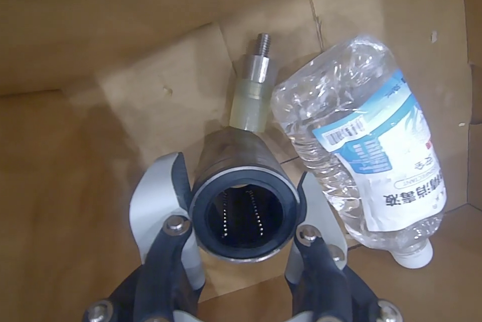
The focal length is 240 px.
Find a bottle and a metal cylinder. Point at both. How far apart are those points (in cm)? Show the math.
Bottle: pixel (348, 111), depth ≈ 12.4 cm
Metal cylinder: pixel (244, 209), depth ≈ 12.3 cm
Offset in the image plane ≈ 7.4 cm
Depth offset = 12.4 - 12.3 = 0.1 cm
Distance = √(offset in the image plane² + depth offset²) = √(7.4² + 0.1²) = 7.4 cm
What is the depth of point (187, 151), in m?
0.18
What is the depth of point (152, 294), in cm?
7.2
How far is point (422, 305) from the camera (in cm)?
16.5
